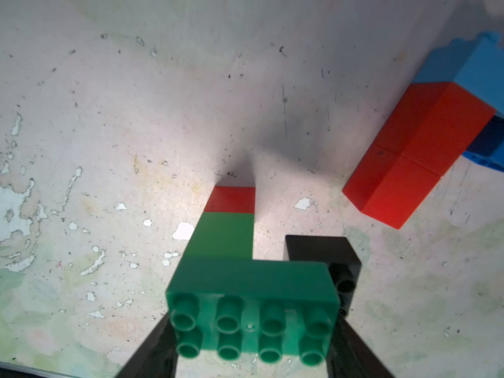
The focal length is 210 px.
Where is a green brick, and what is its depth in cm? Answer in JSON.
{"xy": [250, 306], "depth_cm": 7.1}
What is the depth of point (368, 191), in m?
0.139
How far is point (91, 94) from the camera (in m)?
0.144
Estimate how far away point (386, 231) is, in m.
0.182
